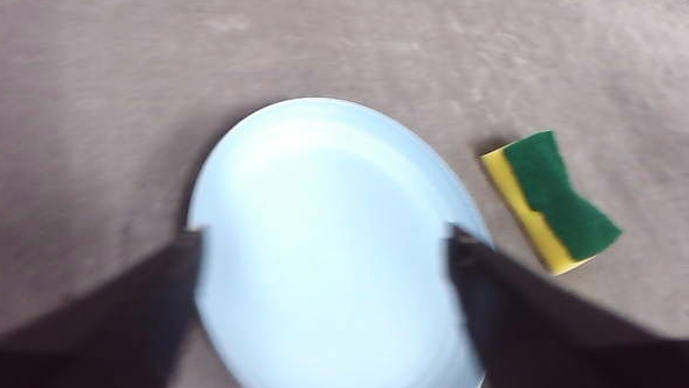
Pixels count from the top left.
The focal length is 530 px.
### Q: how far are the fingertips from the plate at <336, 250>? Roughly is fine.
From the end effector fingertips to the plate at <336, 250> it is 8 in.

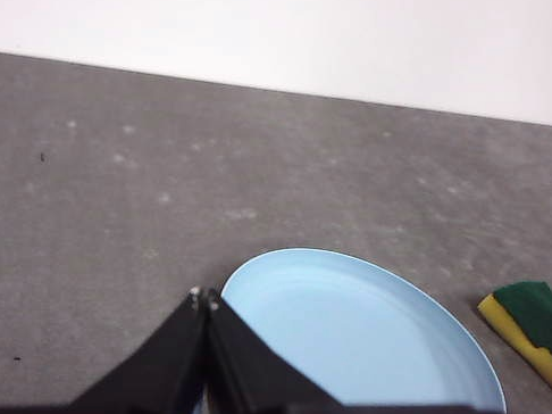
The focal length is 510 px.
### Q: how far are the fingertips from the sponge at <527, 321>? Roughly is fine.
From the end effector fingertips to the sponge at <527, 321> it is 16 in.

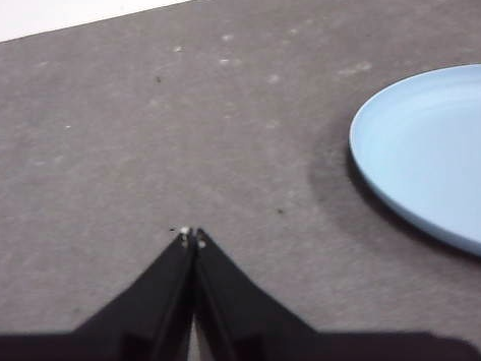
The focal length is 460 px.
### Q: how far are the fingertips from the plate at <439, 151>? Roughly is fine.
From the end effector fingertips to the plate at <439, 151> it is 10 in.

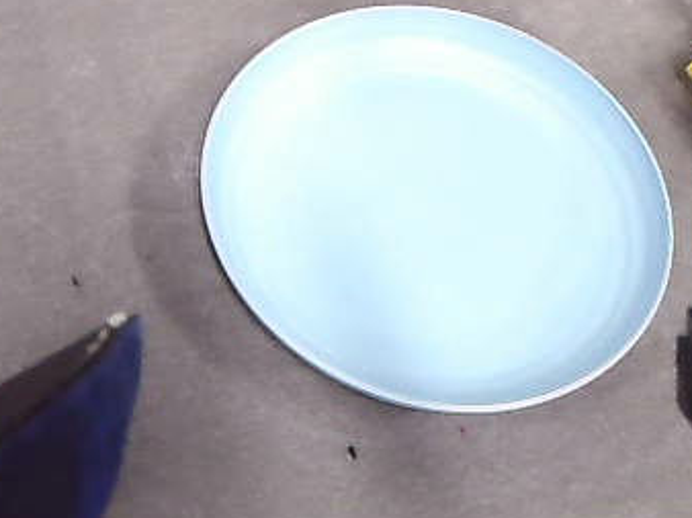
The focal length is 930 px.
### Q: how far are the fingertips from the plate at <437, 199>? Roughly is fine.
From the end effector fingertips to the plate at <437, 199> it is 11 in.

